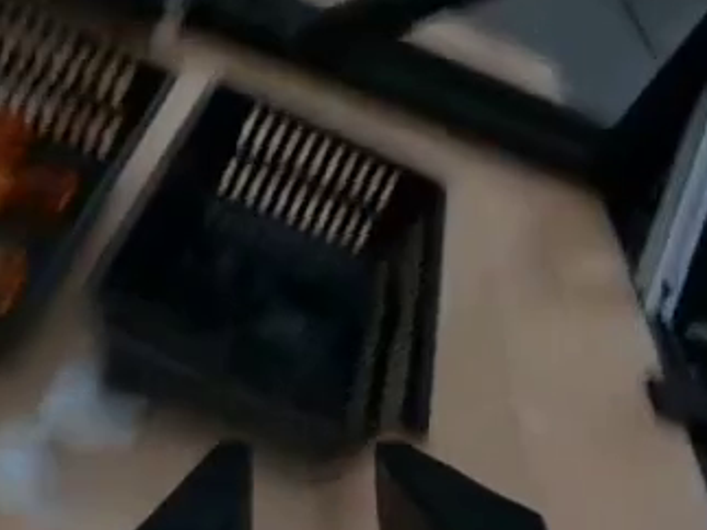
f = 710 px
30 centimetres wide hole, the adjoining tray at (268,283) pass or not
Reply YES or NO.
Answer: YES.
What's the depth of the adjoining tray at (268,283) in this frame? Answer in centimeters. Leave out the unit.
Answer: 30.6
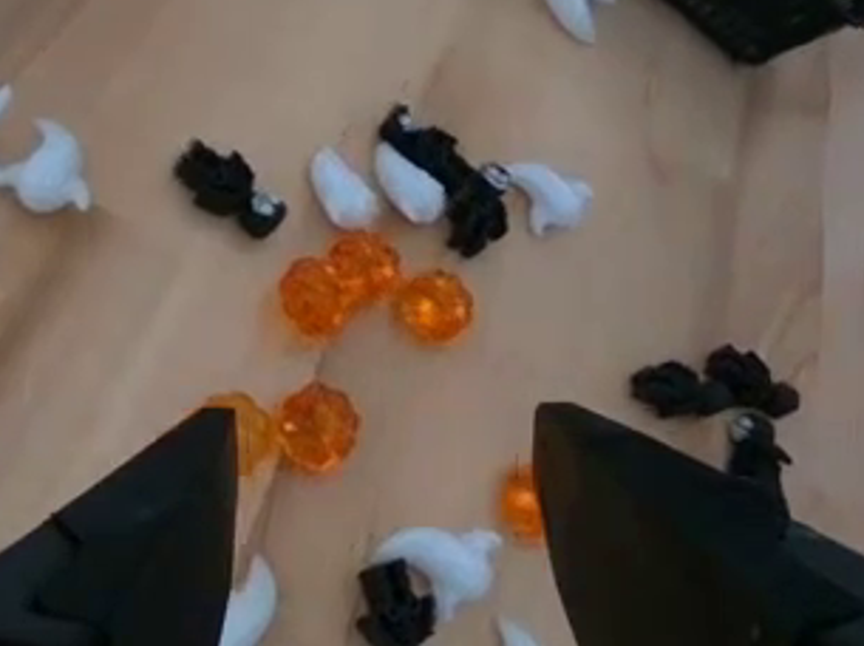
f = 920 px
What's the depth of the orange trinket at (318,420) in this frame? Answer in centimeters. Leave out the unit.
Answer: 24.9
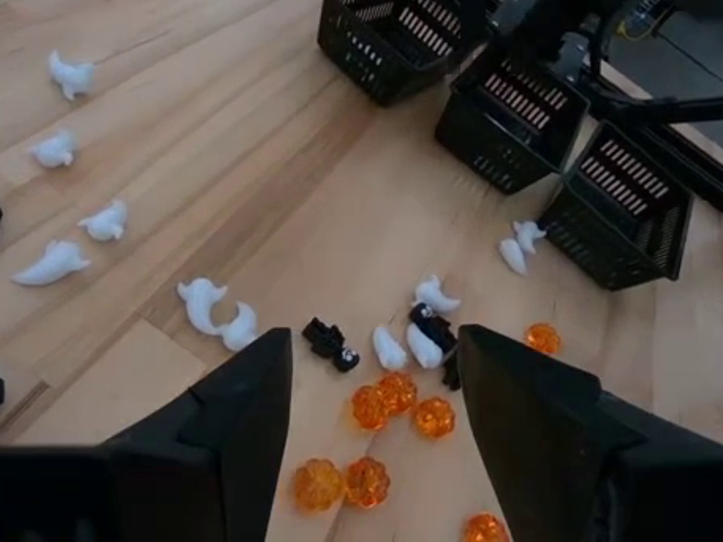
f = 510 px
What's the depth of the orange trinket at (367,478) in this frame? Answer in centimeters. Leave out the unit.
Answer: 25.4
